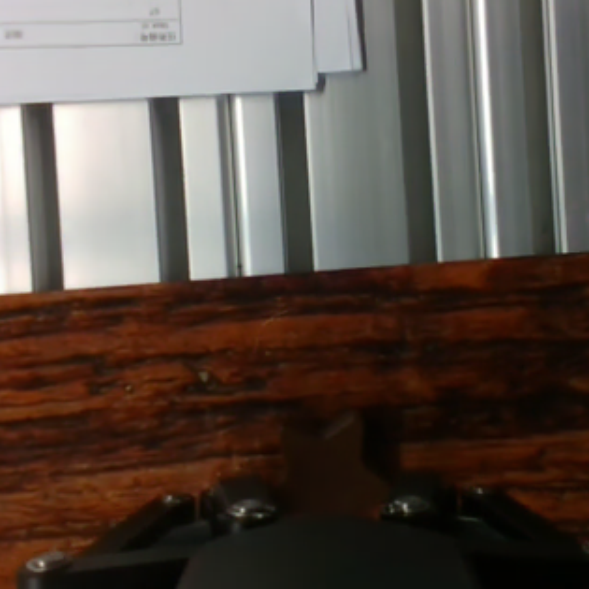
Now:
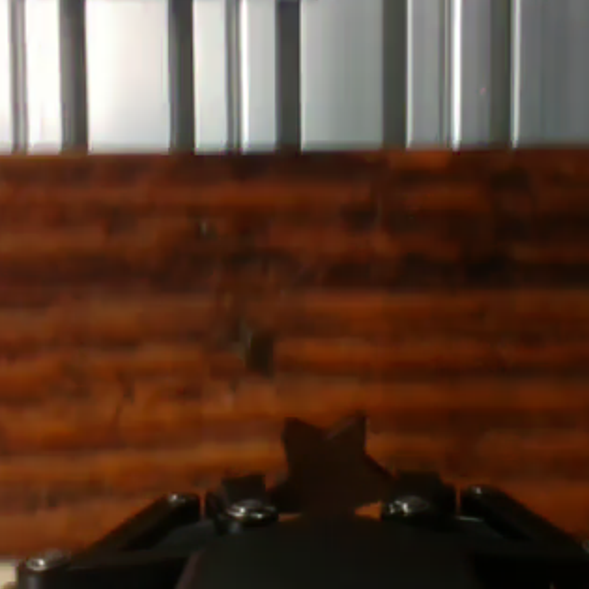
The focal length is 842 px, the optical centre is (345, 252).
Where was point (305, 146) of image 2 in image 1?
[319, 264]
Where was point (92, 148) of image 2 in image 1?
[68, 282]
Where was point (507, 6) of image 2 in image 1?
[545, 91]
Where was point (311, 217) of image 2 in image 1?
[329, 350]
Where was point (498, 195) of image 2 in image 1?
[546, 311]
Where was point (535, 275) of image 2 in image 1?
out of view
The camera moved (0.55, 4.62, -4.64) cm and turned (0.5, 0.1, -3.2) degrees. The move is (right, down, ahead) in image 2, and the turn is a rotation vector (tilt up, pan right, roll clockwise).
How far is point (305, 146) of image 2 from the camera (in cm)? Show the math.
In image 1: (319, 264)
Lens distortion: small
With the camera's turn undone = (319, 264) rotated by (-0.5, -0.1, 3.2) degrees = (317, 270)
Shift in y = 270 - 146 = 124 px
Pixels from centre = 270 - 252 = 18 px
Depth = (focal length × move down - pixels from centre × move ahead) / shift = (842 × 4.62 - 18 × (-4.64)) / 124 = (3890.04 - (-83.52)) / 124 = 3973.56 / 124 = 32.0 cm
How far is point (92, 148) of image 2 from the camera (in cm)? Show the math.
In image 1: (68, 282)
Lens distortion: small
With the camera's turn undone = (68, 282) rotated by (-0.5, -0.1, 3.2) degrees = (65, 274)
Shift in y = 274 - 148 = 126 px
Pixels from centre = 274 - 252 = 22 px
Depth = (focal length × move down - pixels from centre × move ahead) / shift = (842 × 4.62 - 22 × (-4.64)) / 126 = (3890.04 - (-102.08)) / 126 = 3992.12 / 126 = 31.7 cm
